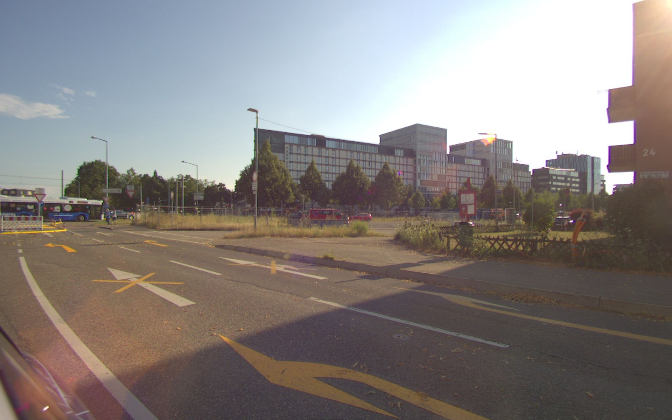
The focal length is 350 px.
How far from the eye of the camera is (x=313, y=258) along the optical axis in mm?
10036

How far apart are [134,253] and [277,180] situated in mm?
51514

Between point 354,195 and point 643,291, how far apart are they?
222ft

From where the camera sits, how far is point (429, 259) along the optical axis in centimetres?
1006

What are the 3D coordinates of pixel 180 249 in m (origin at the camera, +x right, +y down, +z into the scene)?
(-5.80, 1.54, 13.48)

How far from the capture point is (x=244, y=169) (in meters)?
66.9

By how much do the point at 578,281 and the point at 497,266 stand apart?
212 cm

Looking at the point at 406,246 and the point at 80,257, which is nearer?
the point at 80,257

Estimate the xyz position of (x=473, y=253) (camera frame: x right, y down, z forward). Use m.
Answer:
(4.29, 1.32, 10.54)

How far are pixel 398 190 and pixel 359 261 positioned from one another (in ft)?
232

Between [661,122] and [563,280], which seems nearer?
[563,280]

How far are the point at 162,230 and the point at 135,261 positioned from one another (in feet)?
67.7

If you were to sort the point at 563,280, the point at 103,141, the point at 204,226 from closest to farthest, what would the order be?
the point at 563,280 < the point at 204,226 < the point at 103,141

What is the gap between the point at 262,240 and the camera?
1743cm

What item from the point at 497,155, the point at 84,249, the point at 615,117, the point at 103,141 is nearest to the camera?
the point at 84,249

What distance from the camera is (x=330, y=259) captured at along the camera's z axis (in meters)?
9.61

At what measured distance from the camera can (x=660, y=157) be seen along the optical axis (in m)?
15.5

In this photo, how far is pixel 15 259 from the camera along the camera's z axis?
10.8 metres

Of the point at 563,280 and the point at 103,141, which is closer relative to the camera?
the point at 563,280

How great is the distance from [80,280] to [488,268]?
9.13m

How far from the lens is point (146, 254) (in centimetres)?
1184

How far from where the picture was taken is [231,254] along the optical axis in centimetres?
1213

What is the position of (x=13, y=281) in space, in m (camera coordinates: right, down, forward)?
(-6.78, 1.50, 7.46)
